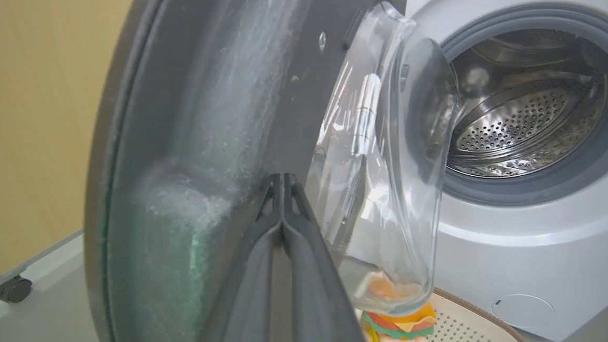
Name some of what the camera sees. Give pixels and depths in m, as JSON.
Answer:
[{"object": "castor", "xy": [13, 288], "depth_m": 0.597}]

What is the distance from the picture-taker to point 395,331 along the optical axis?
47.3cm

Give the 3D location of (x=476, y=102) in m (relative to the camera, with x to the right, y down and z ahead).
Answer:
(0.483, -0.192, 0.737)

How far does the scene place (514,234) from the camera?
20.61 inches

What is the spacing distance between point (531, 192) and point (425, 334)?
1.081 feet

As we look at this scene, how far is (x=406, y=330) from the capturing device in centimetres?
46.7

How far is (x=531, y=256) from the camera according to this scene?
0.515 metres

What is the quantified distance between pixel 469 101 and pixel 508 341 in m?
0.583

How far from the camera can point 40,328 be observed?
0.550 metres

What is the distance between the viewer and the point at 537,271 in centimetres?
52.4

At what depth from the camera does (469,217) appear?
0.546m

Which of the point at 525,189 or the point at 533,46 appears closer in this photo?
the point at 525,189

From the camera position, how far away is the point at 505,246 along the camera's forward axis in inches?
20.74

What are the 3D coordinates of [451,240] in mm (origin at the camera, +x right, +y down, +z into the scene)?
(313, 150, 567)

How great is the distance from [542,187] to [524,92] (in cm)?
33.3

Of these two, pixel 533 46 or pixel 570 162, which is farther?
pixel 533 46

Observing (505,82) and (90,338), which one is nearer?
(90,338)

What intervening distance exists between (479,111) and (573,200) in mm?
360
